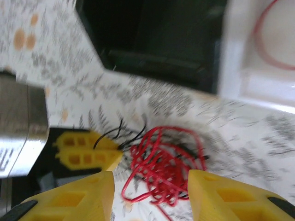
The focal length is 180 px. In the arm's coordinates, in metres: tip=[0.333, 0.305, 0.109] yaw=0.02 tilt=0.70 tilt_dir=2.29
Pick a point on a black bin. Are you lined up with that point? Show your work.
Black bin: pixel (152, 36)
Spot straight below the gripper: (195, 152)
Gap right in the image ≈ -0.042 m
Gap up in the image ≈ 0.125 m
Image right, in the arm's axes = (cos(yaw), sin(yaw)) = (cos(0.02), sin(0.02)) = (1.000, 0.020)
Image up, in the arm's axes = (-sin(yaw), cos(yaw)) = (-0.020, 1.000)
Move = gap right * image right + gap up * image up = -0.042 * (1.000, 0.020) + 0.125 * (-0.020, 1.000) = (-0.045, 0.124) m
New position = tip + move = (0.333, 0.305) + (-0.045, 0.124) = (0.288, 0.429) m
Length of the move = sqrt((-0.045)^2 + 0.124^2) = 0.132 m
Lined up (within 0.02 m)? 0.132 >= 0.02, so no
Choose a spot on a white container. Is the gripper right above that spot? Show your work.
White container: pixel (258, 69)
Spot straight below the gripper: (195, 152)
Gap right in the image ≈ 0.056 m
Gap up in the image ≈ 0.073 m
Image right, in the arm's axes = (cos(yaw), sin(yaw)) = (cos(0.02), sin(0.02)) = (1.000, 0.020)
Image up, in the arm's axes = (-sin(yaw), cos(yaw)) = (-0.020, 1.000)
Move = gap right * image right + gap up * image up = 0.056 * (1.000, 0.020) + 0.073 * (-0.020, 1.000) = (0.055, 0.074) m
New position = tip + move = (0.333, 0.305) + (0.055, 0.074) = (0.388, 0.379) m
Length of the move = sqrt(0.055^2 + 0.074^2) = 0.092 m
Lined up (within 0.02 m)? 0.092 >= 0.02, so no
